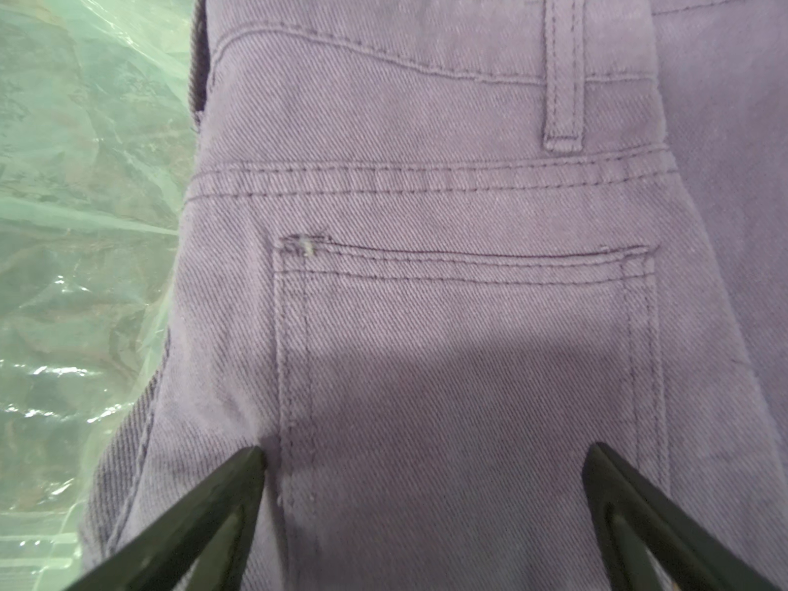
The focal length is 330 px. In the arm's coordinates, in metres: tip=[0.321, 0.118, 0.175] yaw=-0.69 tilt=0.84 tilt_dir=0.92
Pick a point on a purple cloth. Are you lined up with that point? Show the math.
Purple cloth: at (457, 298)
Where the gripper would land if lowered straight down: (425, 472)
Gap right in the picture ≈ 0.010 m
Gap up in the picture ≈ 0.049 m
Picture right, in the arm's axes = (cos(yaw), sin(yaw)) = (cos(-0.69), sin(-0.69)) = (0.771, -0.637)
Picture up, in the arm's axes = (-sin(yaw), cos(yaw)) = (0.637, 0.771)
Move = gap right · picture right + gap up · picture up = 0.010 · (0.771, -0.637) + 0.049 · (0.637, 0.771) = (0.039, 0.031) m
Goal = tip + move = (0.321, 0.118) + (0.039, 0.031) = (0.360, 0.149) m
Length of the move = √(0.039² + 0.031²) = 0.050 m
Lined up (within 0.02 m)? 0.050 ≥ 0.02, so no
